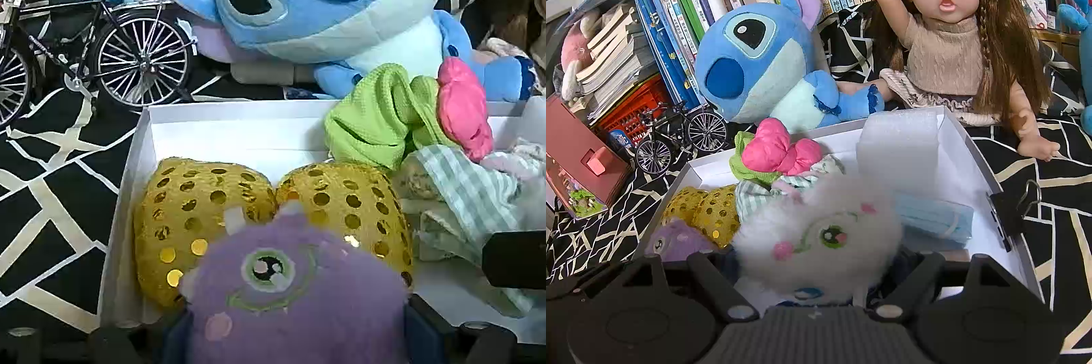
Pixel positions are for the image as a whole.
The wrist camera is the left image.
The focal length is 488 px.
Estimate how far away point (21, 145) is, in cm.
26.5
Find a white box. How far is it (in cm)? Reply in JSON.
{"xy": [205, 120], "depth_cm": 24.7}
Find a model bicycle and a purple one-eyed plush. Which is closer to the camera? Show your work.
Model bicycle: pixel (68, 55), depth ~ 29.6 cm
Purple one-eyed plush: pixel (296, 316), depth ~ 12.2 cm
Compare the depths: 12.2 < 29.6
Answer: purple one-eyed plush
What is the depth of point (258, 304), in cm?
12.4
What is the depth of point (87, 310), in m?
0.174
